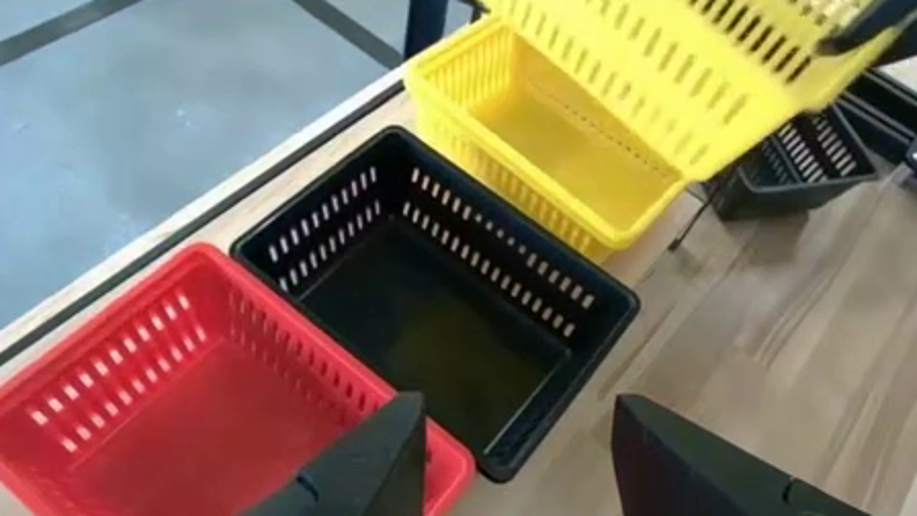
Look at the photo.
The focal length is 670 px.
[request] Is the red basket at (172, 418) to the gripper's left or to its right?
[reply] Left
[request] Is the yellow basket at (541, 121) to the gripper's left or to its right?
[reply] Right
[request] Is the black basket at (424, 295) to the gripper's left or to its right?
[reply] Left
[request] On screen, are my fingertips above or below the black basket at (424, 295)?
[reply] Below
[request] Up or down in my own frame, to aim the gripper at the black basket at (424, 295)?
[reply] Down
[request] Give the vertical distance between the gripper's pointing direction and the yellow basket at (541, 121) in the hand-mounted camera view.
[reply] Up by 2.1 cm
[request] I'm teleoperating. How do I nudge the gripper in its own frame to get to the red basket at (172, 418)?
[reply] Left by 16.0 cm; down by 10.8 cm; forward by 19.5 cm
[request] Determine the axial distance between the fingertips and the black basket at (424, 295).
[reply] 28.4 cm
